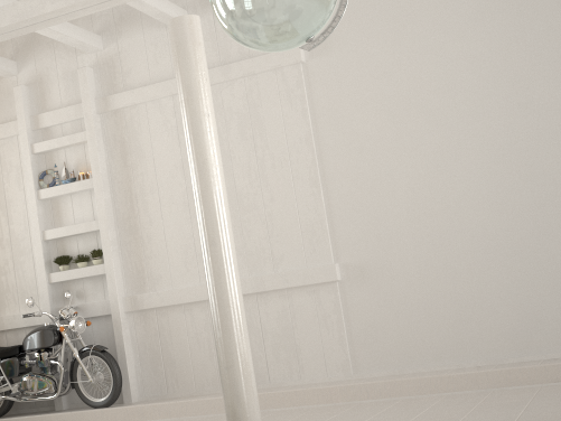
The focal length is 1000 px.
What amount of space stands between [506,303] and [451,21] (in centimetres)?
271

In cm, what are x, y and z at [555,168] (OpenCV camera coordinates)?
(244, -38, 962)

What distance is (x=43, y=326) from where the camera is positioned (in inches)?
420

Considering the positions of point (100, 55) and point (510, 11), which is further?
point (100, 55)

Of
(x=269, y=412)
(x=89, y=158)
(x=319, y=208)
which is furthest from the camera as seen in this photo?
(x=89, y=158)

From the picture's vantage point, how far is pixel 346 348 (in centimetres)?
1009

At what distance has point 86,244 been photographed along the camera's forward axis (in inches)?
435

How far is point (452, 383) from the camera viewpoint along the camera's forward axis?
922 cm

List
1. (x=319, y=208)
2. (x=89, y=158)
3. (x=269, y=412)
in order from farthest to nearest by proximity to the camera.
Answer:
(x=89, y=158) > (x=319, y=208) > (x=269, y=412)

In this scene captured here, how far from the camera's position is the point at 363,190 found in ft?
33.3

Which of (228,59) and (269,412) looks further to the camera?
(228,59)

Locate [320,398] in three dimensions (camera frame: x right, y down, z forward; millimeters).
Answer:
(365, 1763, 9566)

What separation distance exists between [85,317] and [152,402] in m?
1.33

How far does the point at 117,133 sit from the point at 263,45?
7.32 meters

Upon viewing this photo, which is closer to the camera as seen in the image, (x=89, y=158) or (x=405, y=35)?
(x=405, y=35)

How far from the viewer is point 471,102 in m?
9.87

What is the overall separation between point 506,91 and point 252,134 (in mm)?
2479

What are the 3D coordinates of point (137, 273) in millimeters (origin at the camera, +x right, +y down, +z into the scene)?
(-1559, 692, 10836)

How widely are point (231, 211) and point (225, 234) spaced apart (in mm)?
3533

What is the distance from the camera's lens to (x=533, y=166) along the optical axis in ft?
31.7

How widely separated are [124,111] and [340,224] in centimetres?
272

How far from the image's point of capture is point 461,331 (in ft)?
32.1

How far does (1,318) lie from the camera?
11270mm
